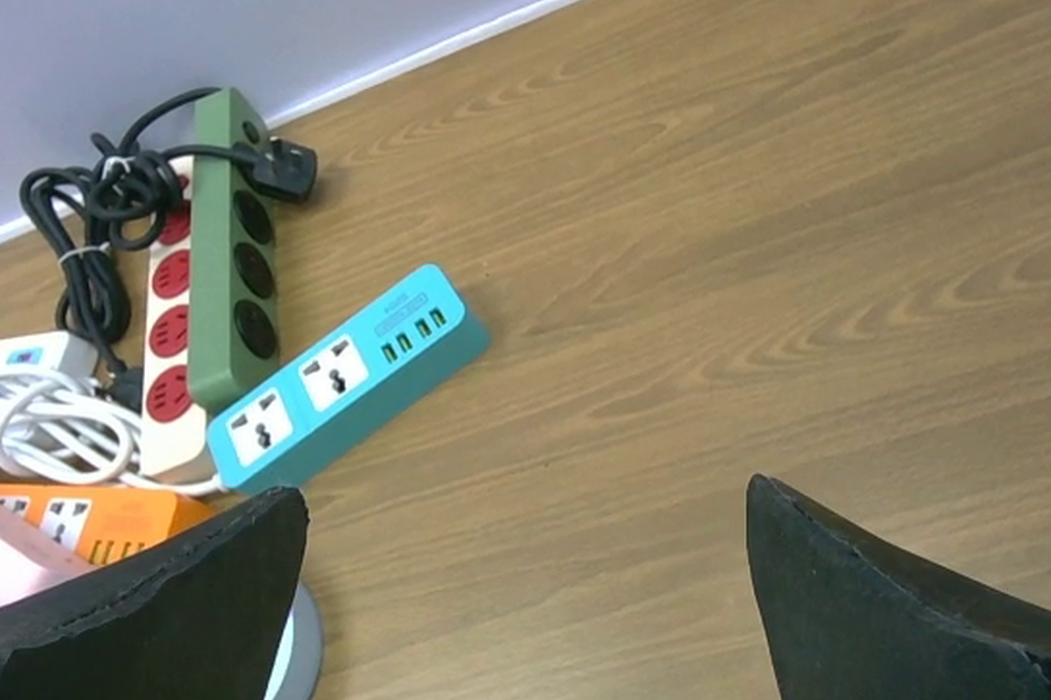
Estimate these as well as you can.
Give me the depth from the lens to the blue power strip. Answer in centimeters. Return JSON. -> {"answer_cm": 39.4}
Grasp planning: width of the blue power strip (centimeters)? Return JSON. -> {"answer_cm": 5.7}
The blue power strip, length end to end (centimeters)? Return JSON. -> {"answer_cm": 15.6}
